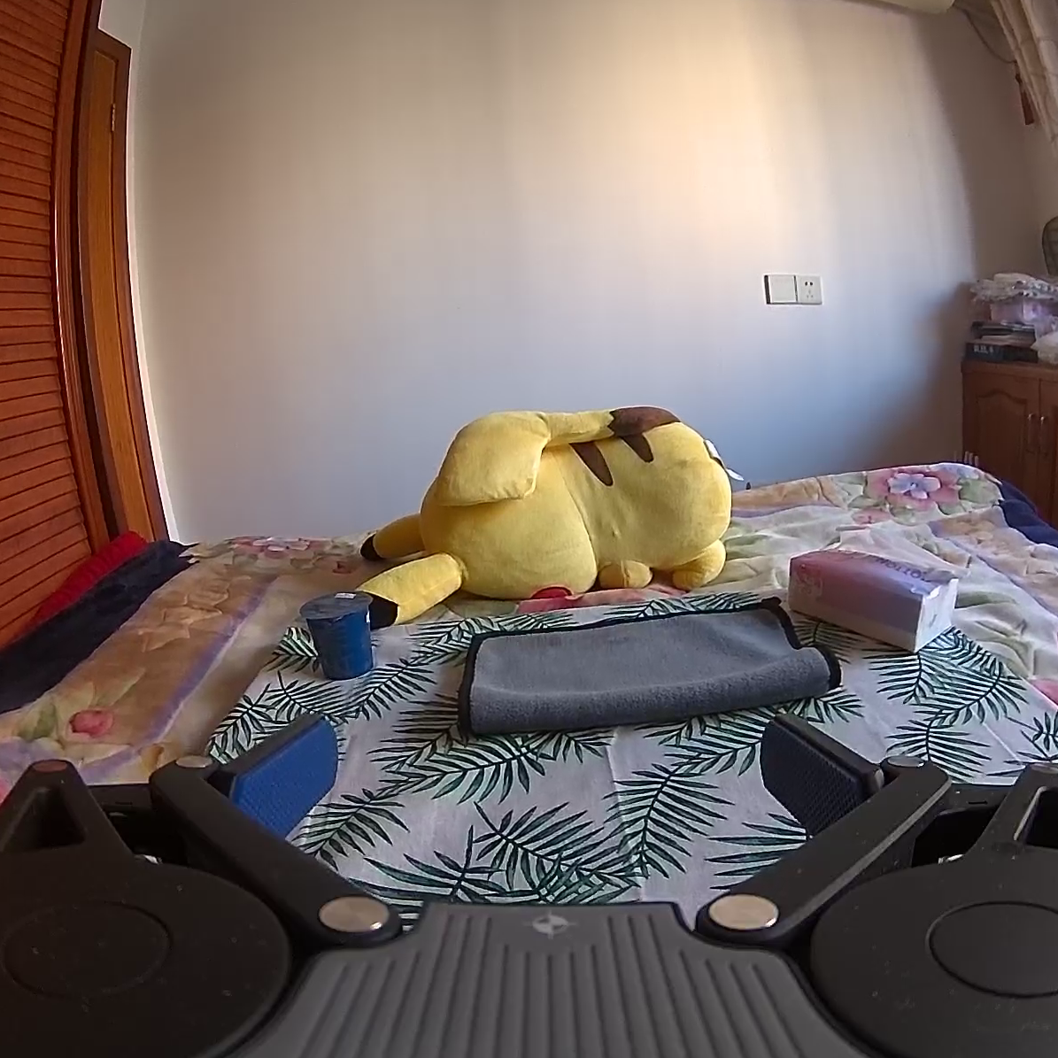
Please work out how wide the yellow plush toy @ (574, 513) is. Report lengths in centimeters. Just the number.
21.4
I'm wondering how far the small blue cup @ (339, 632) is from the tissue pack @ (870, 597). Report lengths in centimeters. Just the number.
47.6
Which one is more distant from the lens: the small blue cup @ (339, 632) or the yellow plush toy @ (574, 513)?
yellow plush toy
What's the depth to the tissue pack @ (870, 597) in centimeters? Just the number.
54.9
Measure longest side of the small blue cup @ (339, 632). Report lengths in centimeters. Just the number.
7.8
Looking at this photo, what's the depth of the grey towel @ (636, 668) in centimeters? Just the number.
53.8
